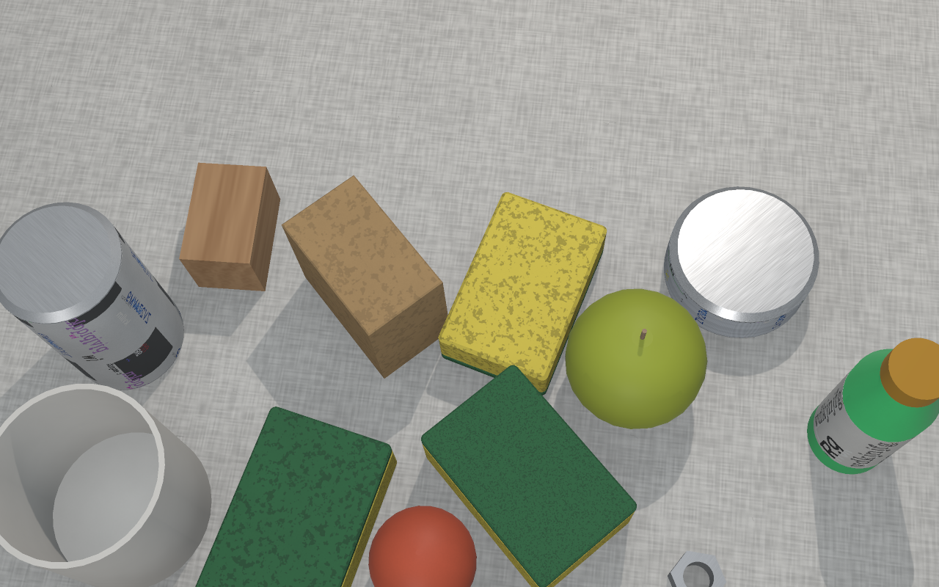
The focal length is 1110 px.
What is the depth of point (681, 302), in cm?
64.6
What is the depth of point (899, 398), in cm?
51.8
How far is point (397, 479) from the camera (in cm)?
63.0
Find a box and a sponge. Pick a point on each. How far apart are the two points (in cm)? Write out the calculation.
Box: at (368, 275), depth ≈ 59.3 cm
Sponge: at (522, 290), depth ≈ 63.4 cm
Gap in the image plane ≈ 8.4 cm
Depth gap = 63.4 − 59.3 = 4.1 cm
Distance = √(gap in the image plane² + depth gap²) = √(8.4² + 4.1²) = 9.3 cm
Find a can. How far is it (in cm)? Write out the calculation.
Location: (741, 261)
Edges: (687, 207), (794, 314)
Apparent size = √((794 − 687)² + (314 − 207)²) = 151 px
Physical size ≈ 8.6 cm
Depth = focal length × physical size / apparent size = 1110 × 8.6 / 151 = 63.2 cm
